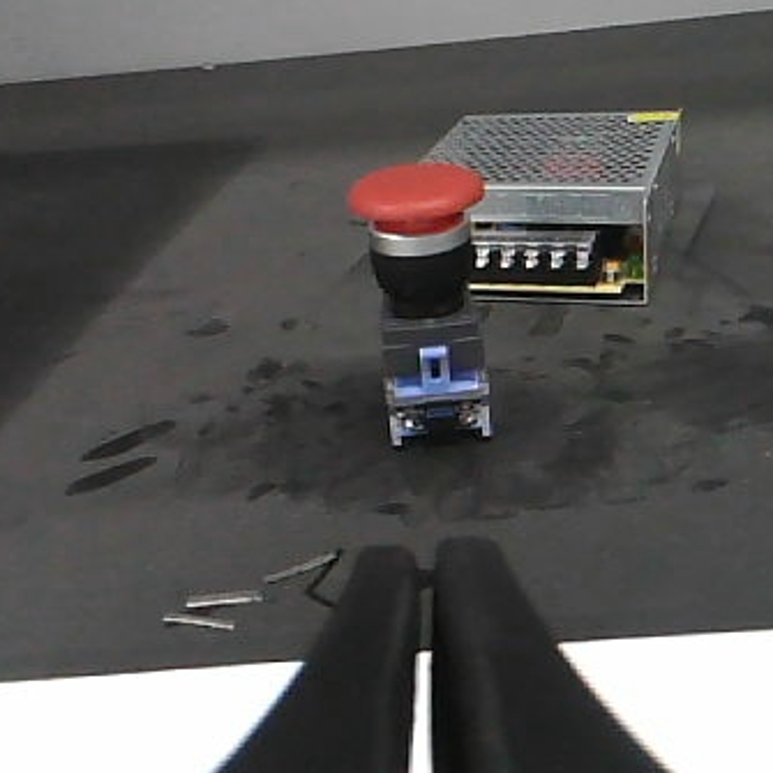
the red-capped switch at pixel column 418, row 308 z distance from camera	13 in
